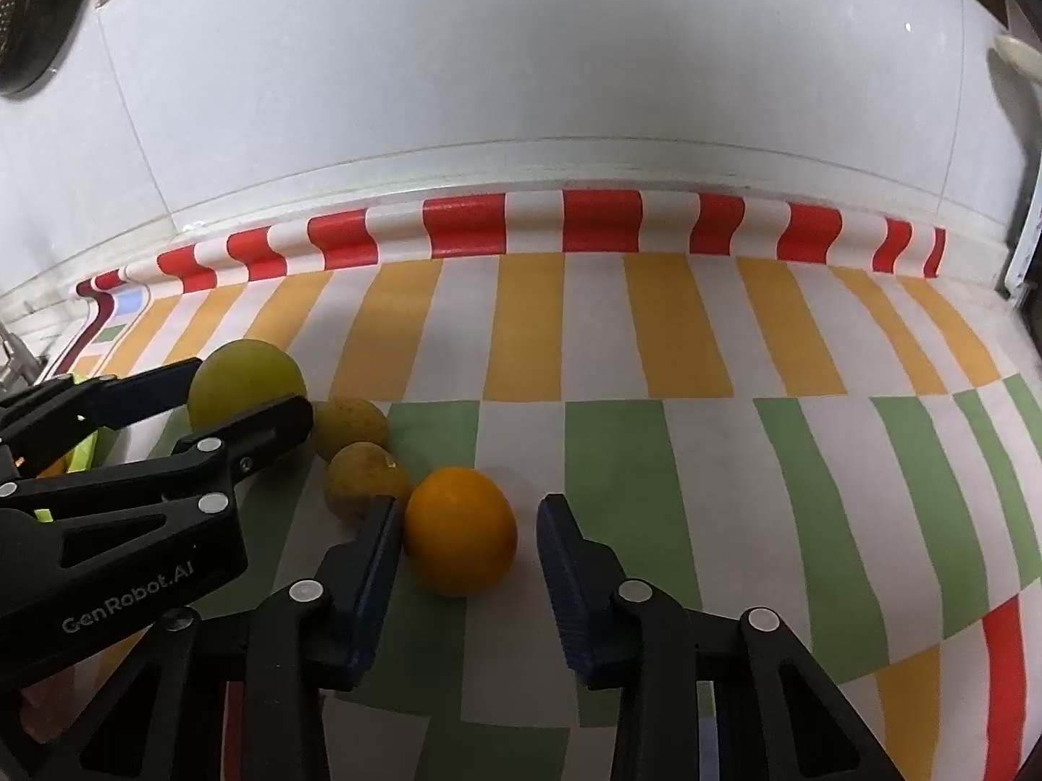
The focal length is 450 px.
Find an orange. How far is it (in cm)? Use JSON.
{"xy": [460, 537], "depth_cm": 10.7}
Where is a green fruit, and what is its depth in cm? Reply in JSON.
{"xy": [247, 373], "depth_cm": 14.1}
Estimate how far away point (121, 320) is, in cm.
29.2
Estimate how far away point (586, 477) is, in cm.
14.4
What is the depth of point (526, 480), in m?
0.147
